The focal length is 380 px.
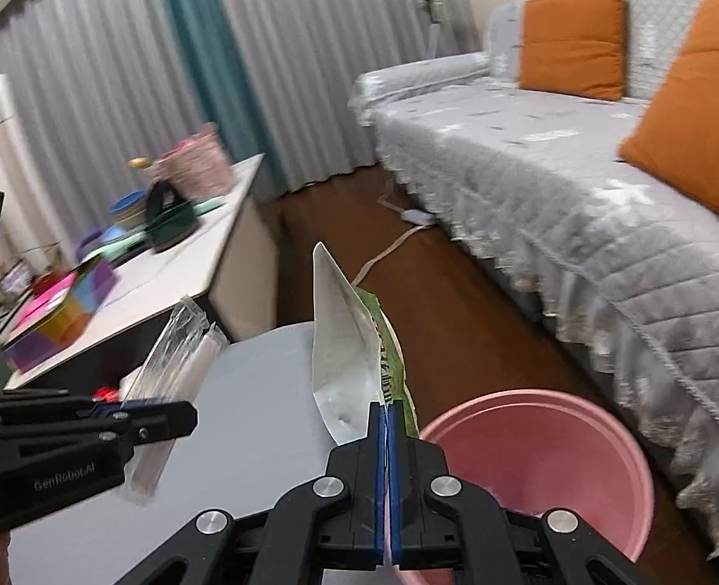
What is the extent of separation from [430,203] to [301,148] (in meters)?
1.31

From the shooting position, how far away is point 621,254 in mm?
365

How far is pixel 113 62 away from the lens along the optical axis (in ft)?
5.18

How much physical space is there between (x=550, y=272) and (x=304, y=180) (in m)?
1.95

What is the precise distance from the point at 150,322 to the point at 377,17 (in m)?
2.16

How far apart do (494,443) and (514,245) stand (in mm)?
410

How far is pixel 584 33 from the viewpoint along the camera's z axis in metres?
0.80

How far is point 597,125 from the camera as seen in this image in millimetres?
609

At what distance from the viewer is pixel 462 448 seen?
0.38 m

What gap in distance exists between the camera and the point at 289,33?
1.77 metres

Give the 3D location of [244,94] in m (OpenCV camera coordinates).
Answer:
(-0.681, -1.163, 1.895)

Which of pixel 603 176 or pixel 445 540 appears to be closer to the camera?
pixel 445 540

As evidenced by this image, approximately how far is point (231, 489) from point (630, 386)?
510 mm

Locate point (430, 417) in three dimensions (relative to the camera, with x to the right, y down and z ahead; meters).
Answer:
(0.137, 0.244, 0.694)

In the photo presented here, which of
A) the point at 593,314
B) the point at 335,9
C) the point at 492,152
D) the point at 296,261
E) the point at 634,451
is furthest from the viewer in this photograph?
the point at 335,9

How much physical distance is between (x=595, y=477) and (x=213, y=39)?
240.3 centimetres

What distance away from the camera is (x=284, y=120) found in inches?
80.78

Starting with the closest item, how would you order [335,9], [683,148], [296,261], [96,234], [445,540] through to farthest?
[445,540] → [683,148] → [96,234] → [296,261] → [335,9]

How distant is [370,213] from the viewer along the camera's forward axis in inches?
63.83

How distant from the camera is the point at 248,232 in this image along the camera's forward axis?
84.3cm

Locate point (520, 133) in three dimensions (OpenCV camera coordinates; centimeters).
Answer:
(32.1, -33.3, 66.7)

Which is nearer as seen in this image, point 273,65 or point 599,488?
point 599,488

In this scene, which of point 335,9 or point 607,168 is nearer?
point 607,168
